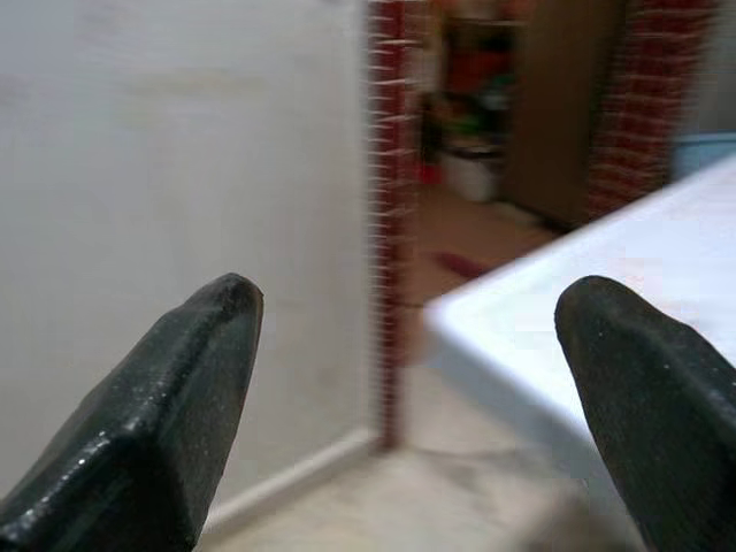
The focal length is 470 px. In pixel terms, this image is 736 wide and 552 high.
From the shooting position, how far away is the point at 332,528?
2.921ft

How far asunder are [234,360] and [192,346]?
0.015m

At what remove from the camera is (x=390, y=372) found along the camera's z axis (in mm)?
927

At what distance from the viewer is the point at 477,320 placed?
0.308 meters

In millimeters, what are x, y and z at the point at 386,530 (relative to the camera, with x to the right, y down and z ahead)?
(42, 498, 883)

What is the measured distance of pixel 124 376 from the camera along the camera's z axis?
6.2 cm

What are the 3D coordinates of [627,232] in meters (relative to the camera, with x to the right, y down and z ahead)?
(0.232, -0.032, 0.410)

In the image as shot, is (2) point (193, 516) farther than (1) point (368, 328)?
No

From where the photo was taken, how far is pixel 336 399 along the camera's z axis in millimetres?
906

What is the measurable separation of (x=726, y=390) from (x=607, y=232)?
39.0 centimetres

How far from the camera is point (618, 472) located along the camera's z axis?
7.9 cm

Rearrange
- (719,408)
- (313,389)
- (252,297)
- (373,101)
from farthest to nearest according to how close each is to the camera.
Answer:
(313,389), (373,101), (252,297), (719,408)

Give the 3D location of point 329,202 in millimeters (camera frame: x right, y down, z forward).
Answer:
(-59, -109, 764)

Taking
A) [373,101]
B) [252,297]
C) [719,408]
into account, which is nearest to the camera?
[719,408]

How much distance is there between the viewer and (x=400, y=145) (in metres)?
0.754

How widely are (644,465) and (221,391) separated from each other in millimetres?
68

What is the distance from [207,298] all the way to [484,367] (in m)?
0.227

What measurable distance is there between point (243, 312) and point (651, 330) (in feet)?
0.227

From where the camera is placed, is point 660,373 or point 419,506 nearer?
point 660,373

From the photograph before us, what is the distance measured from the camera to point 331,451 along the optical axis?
95.0 centimetres

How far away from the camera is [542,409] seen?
24.9cm

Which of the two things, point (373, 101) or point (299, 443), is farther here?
point (299, 443)

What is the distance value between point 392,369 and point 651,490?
0.873 meters
